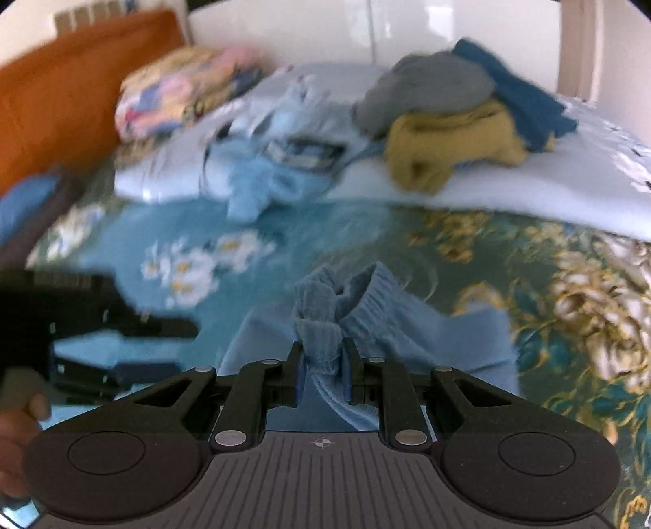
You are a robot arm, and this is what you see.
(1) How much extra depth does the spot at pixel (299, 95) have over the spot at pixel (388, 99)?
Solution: 8.1 centimeters.
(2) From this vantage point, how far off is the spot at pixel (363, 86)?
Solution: 79.7 centimeters.
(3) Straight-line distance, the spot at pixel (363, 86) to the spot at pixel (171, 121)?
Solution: 66.4 centimeters.
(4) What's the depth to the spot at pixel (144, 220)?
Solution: 51.6 centimeters.
